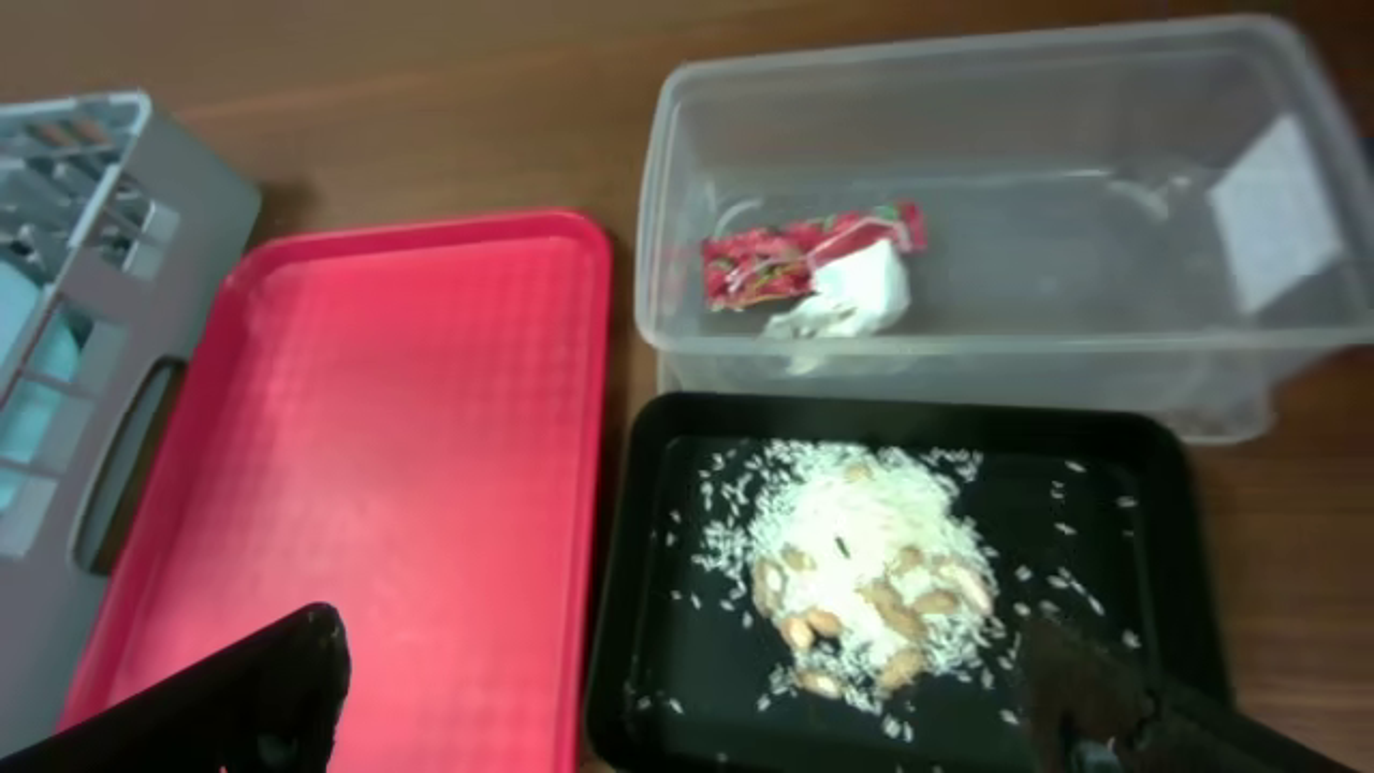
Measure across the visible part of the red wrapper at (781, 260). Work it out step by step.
Actual size ≈ 13.4 cm
Opposite edges: (704, 277), (924, 230)
Size in pixels = √((924 - 704)² + (277 - 230)²) = 225 px
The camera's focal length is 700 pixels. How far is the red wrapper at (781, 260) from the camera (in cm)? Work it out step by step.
Depth = focal length × actual size / size in pixels = 700 × 13.4 / 225 = 41.7 cm
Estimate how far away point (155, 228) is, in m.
0.47
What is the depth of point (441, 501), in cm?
41.4
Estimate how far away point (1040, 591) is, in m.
0.34
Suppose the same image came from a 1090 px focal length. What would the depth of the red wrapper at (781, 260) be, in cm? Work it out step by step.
Depth = focal length × actual size / size in pixels = 1090 × 13.4 / 225 = 64.9 cm
